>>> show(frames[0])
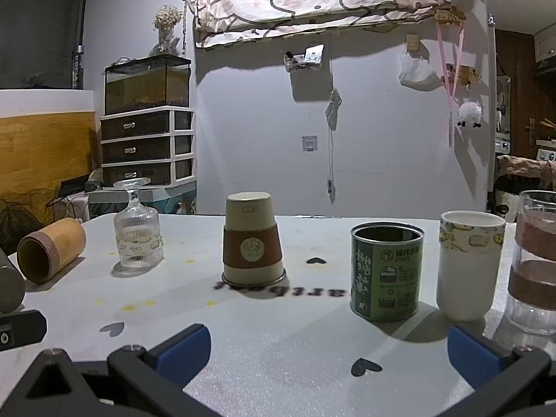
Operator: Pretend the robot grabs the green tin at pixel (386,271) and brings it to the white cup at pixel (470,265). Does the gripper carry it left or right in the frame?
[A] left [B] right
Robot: [B]
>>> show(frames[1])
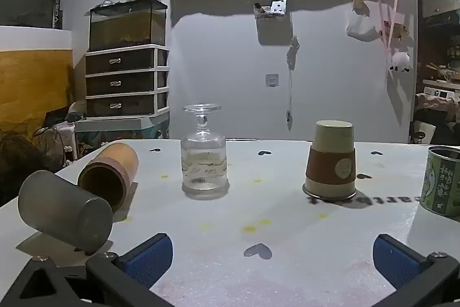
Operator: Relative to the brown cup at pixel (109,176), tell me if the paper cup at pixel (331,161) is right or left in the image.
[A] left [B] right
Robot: [B]
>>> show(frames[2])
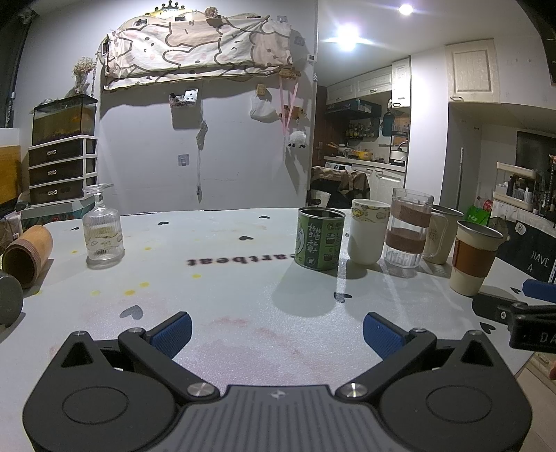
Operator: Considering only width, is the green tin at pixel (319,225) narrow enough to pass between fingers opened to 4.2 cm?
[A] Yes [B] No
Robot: [B]
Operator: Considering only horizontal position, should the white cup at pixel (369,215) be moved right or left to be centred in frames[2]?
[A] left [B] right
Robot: [A]
